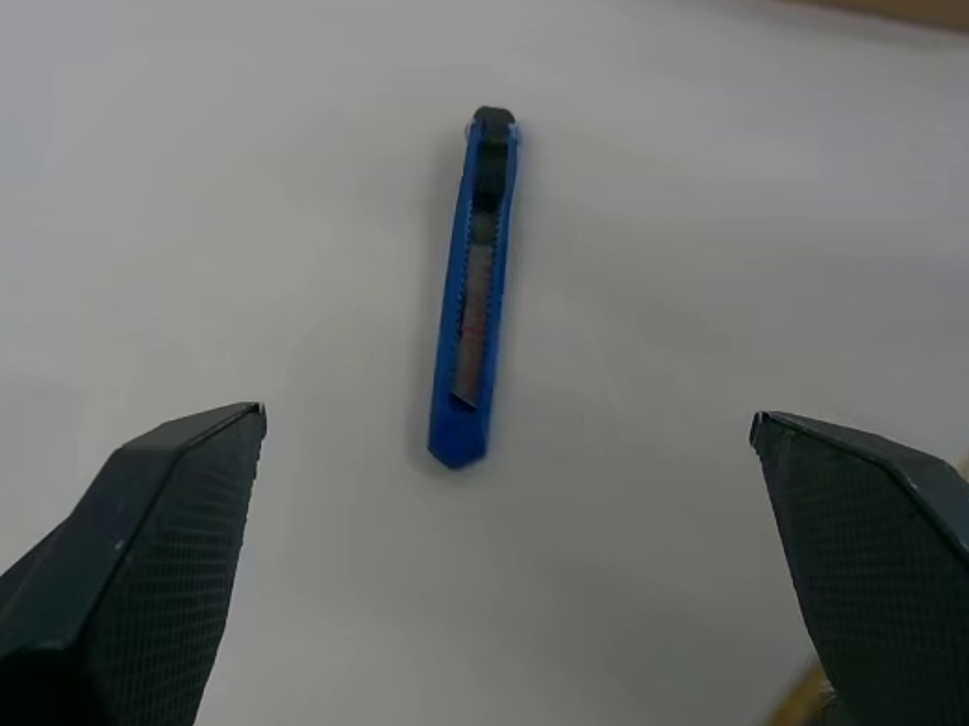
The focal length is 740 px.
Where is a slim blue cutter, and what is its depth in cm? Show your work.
Location: (469, 326)
Edges: (445, 285), (502, 291)
Span in pixels = √((502 - 445)² + (291 - 285)²) = 57 px
True span ≈ 1.4 cm
Depth = focal length · true span / span in pixels = 740 · 1.4 / 57 = 18.2 cm
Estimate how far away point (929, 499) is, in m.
0.068
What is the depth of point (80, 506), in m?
0.068
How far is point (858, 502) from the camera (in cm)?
7.6
